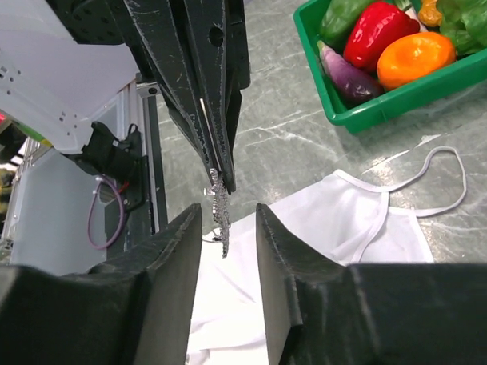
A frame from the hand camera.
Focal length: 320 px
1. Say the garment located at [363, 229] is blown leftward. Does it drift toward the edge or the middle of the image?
the middle
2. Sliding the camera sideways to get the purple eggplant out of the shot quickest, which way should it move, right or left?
left
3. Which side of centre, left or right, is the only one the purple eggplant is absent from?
left
